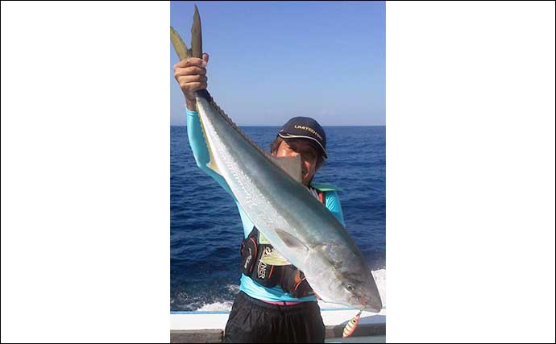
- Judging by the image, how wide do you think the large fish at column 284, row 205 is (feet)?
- 0.7 ft
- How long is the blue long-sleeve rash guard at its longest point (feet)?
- 2.8 ft
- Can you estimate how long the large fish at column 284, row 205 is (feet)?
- 3.8 ft
